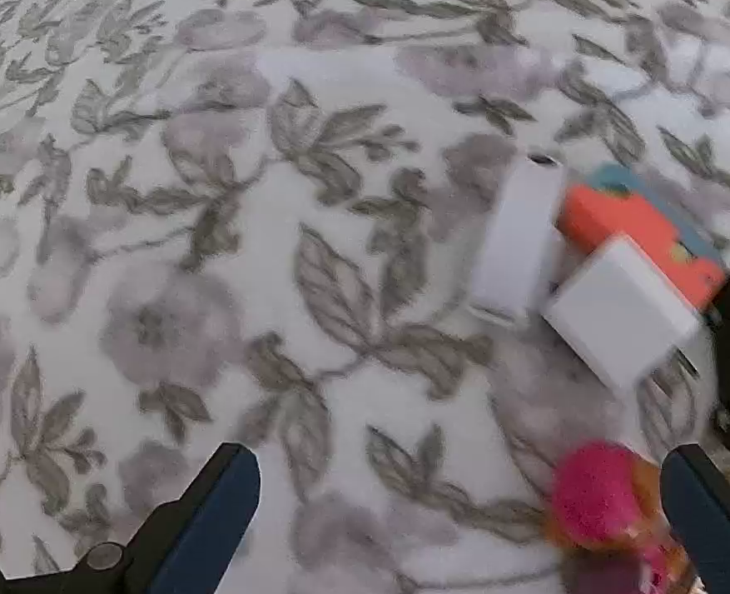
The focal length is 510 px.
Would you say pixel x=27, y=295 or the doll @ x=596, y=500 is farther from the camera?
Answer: It's pixel x=27, y=295.
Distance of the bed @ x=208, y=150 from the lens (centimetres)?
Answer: Around 24.4 cm.
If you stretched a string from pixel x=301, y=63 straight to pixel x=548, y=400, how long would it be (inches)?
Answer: Looks like 7.9 in.
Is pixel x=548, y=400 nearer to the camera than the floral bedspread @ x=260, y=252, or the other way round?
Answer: Pixel x=548, y=400 is nearer.
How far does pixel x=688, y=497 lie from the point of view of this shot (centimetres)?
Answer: Pixel x=688, y=497 sits about 8.4 cm away.
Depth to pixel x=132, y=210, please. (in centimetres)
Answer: The depth is 24.0 cm.
